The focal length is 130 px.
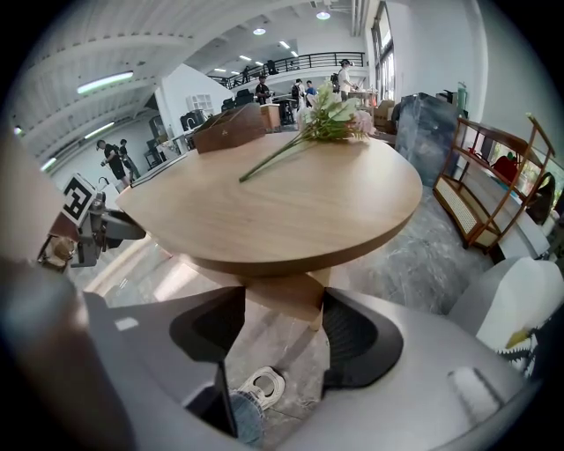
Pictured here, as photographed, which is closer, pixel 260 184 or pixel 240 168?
pixel 260 184

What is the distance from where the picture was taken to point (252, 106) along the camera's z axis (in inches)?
12.61

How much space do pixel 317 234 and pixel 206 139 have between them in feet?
1.491

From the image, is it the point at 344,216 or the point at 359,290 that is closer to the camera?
the point at 344,216

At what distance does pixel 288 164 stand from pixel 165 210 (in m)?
0.156

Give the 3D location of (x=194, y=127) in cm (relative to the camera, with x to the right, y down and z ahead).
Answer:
(-239.4, -257.9, 268.6)

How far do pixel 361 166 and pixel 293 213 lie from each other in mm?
98

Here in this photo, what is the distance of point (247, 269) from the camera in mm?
62

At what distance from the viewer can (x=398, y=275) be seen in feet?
1.367

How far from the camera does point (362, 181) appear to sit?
0.114 meters

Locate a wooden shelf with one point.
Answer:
(500, 176)

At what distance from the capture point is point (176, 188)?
135 millimetres

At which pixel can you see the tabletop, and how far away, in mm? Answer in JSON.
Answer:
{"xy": [292, 203], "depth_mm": 89}

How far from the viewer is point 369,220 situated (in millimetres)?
68

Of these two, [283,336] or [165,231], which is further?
[283,336]

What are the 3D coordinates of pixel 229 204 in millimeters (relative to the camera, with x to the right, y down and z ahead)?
(-42, -15, 98)

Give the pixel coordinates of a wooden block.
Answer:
[282, 299]

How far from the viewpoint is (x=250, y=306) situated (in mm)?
432

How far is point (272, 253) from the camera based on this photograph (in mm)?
61

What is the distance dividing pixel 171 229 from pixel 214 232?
4.8 centimetres
